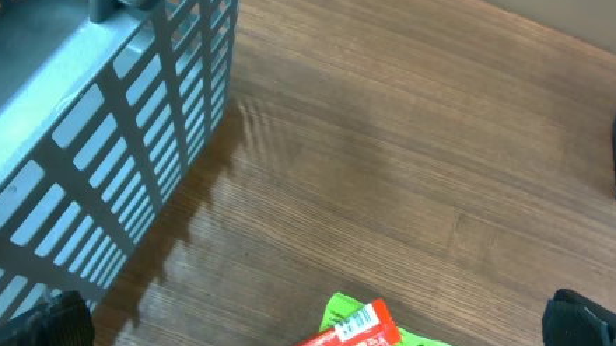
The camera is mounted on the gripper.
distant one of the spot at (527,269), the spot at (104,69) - the spot at (527,269)
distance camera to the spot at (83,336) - 95 millimetres
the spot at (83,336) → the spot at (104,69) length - 98 millimetres
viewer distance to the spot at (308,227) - 410 millimetres
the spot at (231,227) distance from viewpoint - 403 millimetres
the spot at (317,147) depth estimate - 442 millimetres
